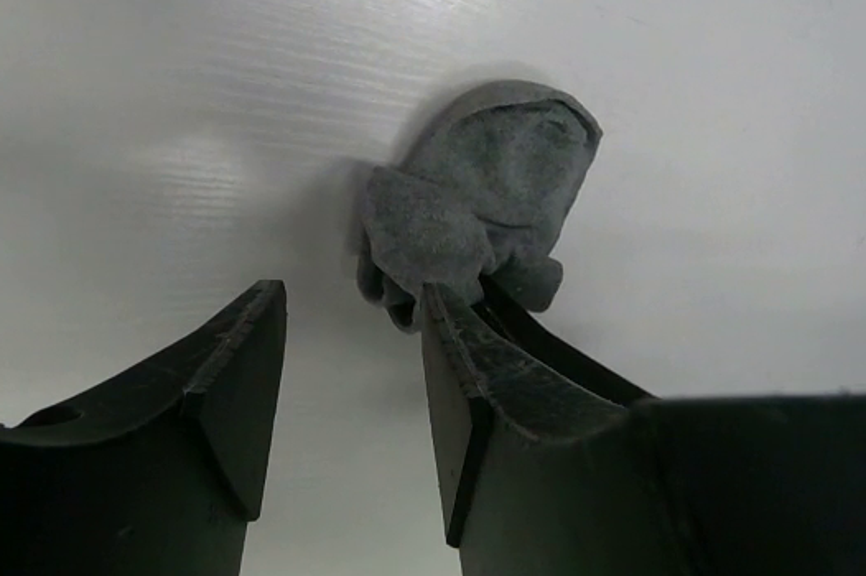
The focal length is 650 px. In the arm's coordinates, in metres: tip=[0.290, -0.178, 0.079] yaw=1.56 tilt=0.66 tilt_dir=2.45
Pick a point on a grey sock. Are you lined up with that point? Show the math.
Grey sock: pixel (476, 204)
Spot straight below the gripper: (263, 199)
Offset right in the picture ≈ 0.077 m
Offset up in the picture ≈ -0.012 m
Picture right, in the arm's axes = (cos(yaw), sin(yaw)) = (cos(1.56), sin(1.56)) = (0.011, 1.000)
Picture up, in the arm's axes = (-sin(yaw), cos(yaw)) = (-1.000, 0.011)
Move = offset right * picture right + offset up * picture up = 0.077 * (0.011, 1.000) + (-0.012) * (-1.000, 0.011) = (0.013, 0.077) m
Goal = tip + move = (0.290, -0.178) + (0.013, 0.077) = (0.303, -0.101) m
Distance to move = sqrt(0.013^2 + 0.077^2) = 0.078 m
Lined up (within 0.02 m)? 0.078 >= 0.02, so no
